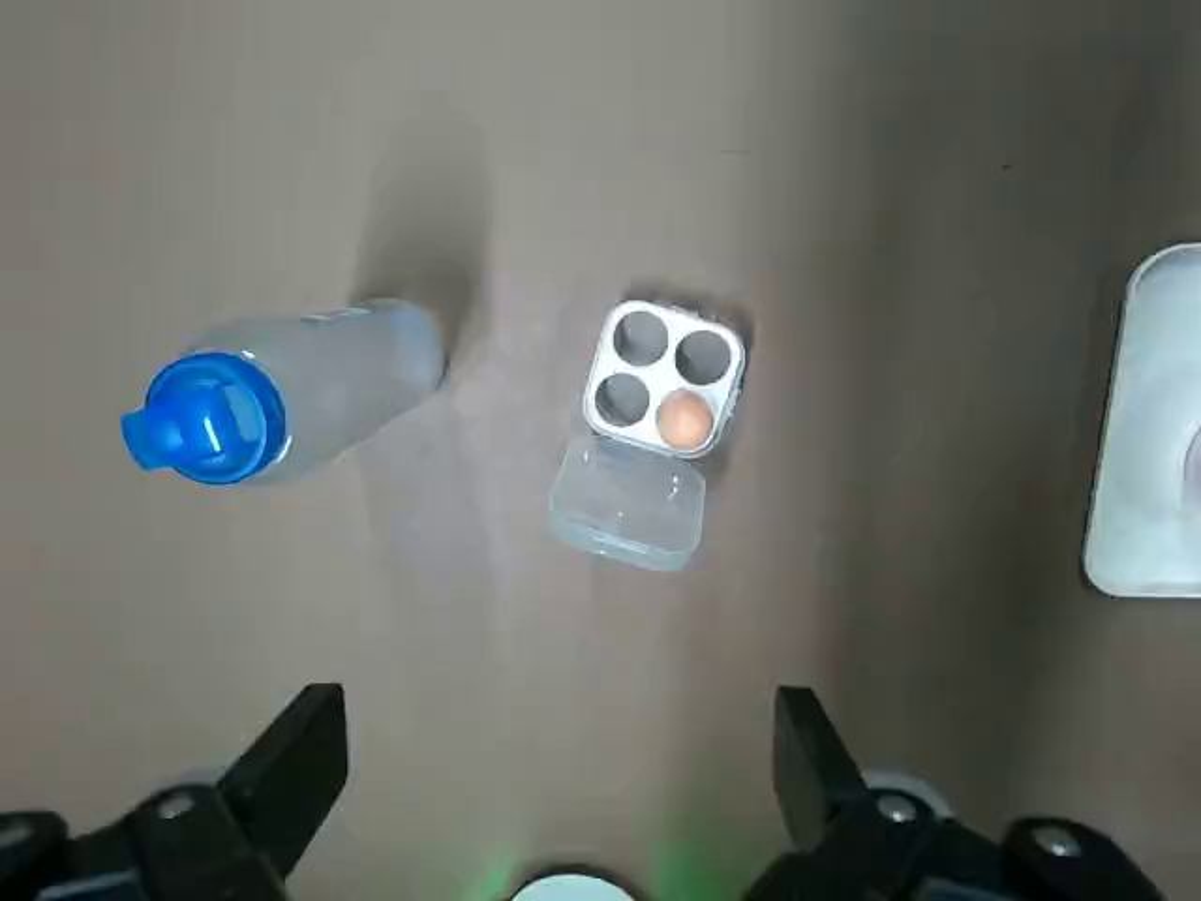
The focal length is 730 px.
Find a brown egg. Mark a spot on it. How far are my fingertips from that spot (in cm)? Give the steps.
Where the fingertips would meet: at (565, 697), depth ≈ 15.6 cm
Brown egg: at (689, 423), depth ≈ 51.4 cm
Forward = object depth − fingertip depth = 51.4 − 15.6 = 35.8 cm
Right of the fingertips ≈ 6.9 cm
Down from the fingertips ≈ -7.7 cm
Distance = √(forward² + right² + down²) = √(35.8² + 6.9² + (-7.7)²) = 37.3 cm
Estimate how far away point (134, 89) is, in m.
0.53
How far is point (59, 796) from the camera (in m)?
0.71
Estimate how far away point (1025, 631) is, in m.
0.59
